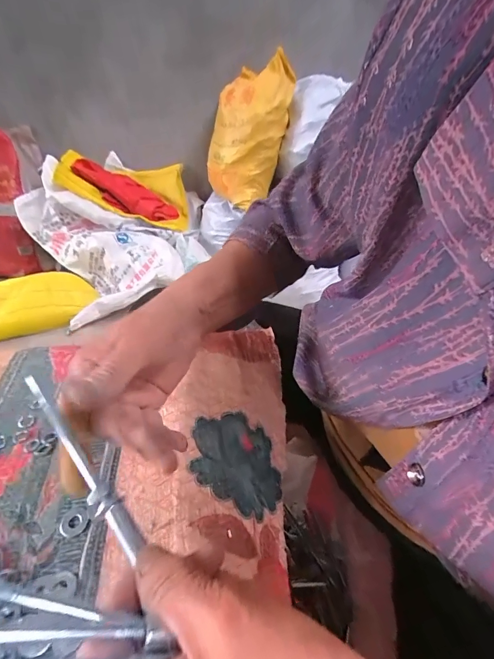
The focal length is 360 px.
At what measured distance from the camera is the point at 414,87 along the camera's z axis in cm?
18.9

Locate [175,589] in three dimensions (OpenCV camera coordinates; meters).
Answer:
(-0.031, 0.112, 0.153)

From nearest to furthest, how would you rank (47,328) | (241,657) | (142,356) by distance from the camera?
1. (241,657)
2. (142,356)
3. (47,328)

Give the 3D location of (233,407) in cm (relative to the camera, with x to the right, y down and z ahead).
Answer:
(-1.3, 7.3, 33.4)

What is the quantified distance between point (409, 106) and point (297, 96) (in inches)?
65.55

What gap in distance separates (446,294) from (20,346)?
151.1 cm

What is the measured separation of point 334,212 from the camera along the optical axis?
0.315 m

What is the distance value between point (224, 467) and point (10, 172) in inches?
71.08

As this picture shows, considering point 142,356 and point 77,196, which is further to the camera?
point 77,196

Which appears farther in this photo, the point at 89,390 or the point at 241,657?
the point at 89,390

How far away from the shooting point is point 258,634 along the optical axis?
0.135m

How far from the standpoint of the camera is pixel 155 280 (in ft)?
4.653

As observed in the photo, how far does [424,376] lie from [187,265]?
1.369 meters

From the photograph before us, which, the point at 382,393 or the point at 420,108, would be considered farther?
the point at 382,393

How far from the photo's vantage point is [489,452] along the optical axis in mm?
190

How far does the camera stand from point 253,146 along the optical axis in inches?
59.80

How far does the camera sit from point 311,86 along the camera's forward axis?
5.177 ft

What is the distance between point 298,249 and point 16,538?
12.96 inches

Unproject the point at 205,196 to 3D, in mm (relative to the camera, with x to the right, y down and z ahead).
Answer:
(-263, -852, 2276)

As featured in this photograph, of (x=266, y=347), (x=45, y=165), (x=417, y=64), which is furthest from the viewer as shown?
(x=45, y=165)

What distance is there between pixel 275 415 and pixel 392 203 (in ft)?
0.744

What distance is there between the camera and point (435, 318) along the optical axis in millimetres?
214

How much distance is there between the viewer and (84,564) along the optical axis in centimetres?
22.8
